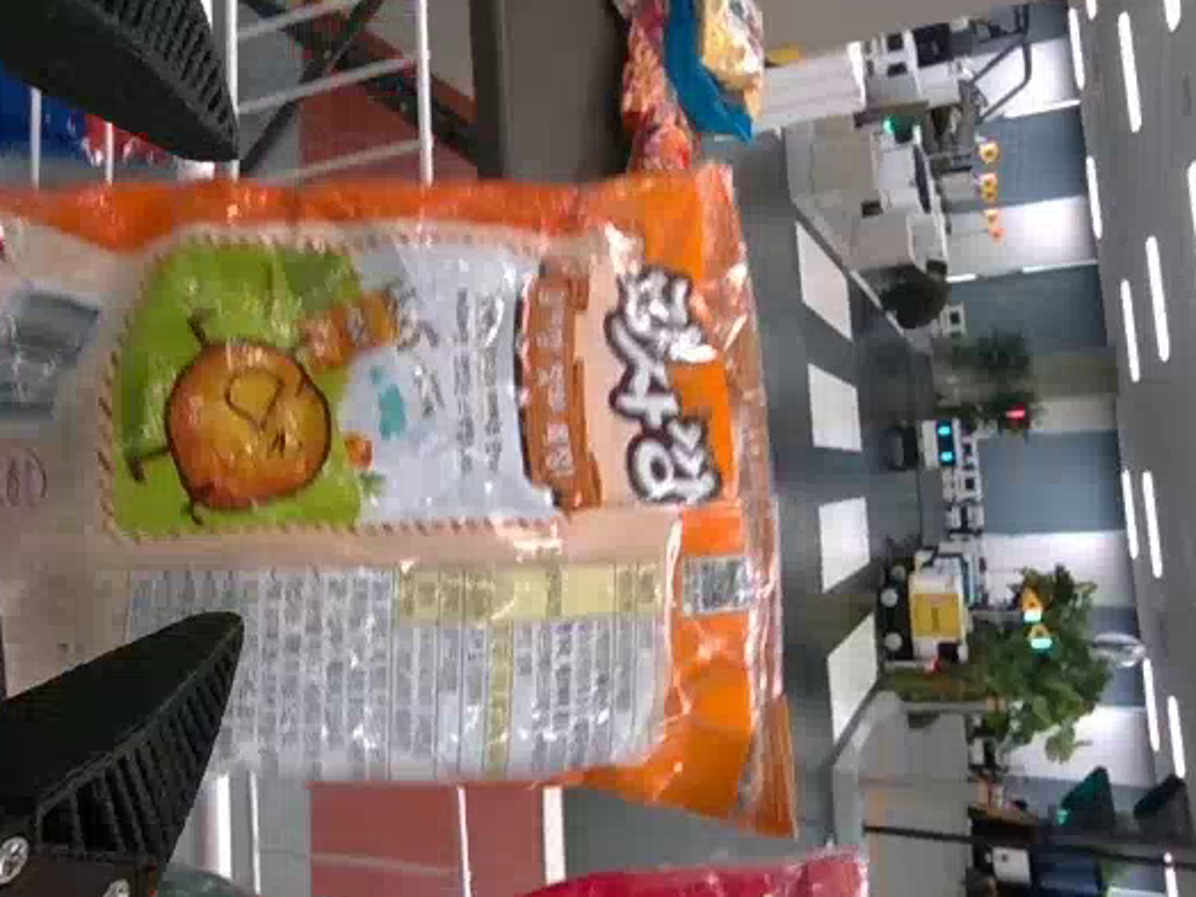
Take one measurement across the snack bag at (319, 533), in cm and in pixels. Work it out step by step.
Actual size ~ 13.5 cm
Opposite edges: (306, 775), (340, 185)
Size in the image = sqrt((340 - 306)**2 + (775 - 185)**2) = 591 px
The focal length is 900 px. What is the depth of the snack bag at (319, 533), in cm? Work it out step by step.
Depth = focal length * actual size / size in the image = 900 * 13.5 / 591 = 20.6 cm
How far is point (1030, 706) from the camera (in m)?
6.504
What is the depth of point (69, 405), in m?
0.186
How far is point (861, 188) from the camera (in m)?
5.788
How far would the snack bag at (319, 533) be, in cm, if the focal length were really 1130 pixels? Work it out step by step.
Depth = focal length * actual size / size in the image = 1130 * 13.5 / 591 = 25.8 cm
